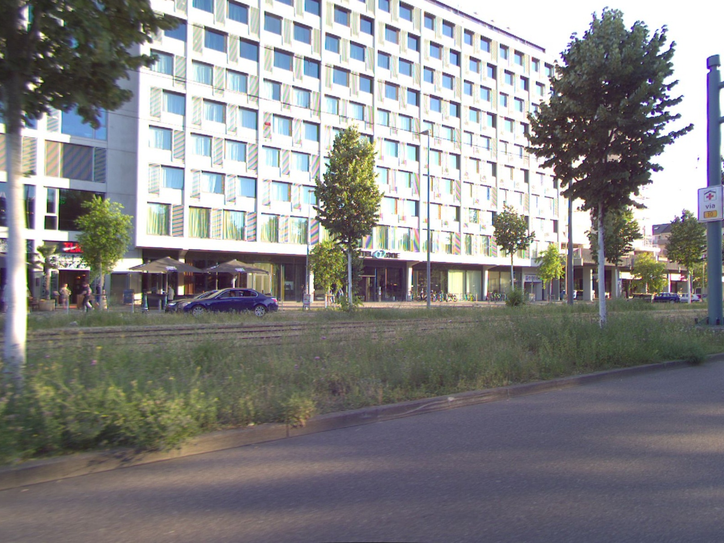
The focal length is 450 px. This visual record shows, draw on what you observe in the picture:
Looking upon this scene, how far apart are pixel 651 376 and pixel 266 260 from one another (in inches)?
1733

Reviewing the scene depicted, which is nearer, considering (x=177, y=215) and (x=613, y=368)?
(x=613, y=368)

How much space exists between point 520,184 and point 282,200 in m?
31.3

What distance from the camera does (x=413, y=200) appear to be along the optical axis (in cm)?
4744

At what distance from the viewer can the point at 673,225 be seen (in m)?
34.4

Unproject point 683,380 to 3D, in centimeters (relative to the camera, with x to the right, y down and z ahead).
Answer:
(491, 160, 665)

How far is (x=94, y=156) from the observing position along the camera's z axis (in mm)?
34146

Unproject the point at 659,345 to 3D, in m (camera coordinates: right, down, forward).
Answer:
(5.70, 1.37, 8.37)

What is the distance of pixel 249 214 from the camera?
124 ft

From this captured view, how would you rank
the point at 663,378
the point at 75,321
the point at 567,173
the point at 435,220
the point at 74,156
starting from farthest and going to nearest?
the point at 435,220 → the point at 74,156 → the point at 75,321 → the point at 567,173 → the point at 663,378

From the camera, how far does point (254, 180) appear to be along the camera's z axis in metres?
38.3

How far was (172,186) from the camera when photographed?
34841 mm

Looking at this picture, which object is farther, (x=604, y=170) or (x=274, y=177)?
(x=274, y=177)

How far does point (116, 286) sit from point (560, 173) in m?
34.5

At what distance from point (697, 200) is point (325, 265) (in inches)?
964

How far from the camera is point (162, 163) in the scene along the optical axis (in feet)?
114

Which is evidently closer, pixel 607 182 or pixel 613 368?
pixel 613 368

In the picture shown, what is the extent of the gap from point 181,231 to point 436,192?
26452mm

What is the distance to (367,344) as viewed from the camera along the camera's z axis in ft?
26.8

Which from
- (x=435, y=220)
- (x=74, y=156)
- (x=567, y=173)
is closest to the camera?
(x=567, y=173)

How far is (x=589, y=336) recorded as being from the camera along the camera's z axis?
7.77 meters

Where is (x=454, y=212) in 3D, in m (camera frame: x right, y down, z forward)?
(10.50, -6.39, 49.95)

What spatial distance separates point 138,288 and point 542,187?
47.8 metres
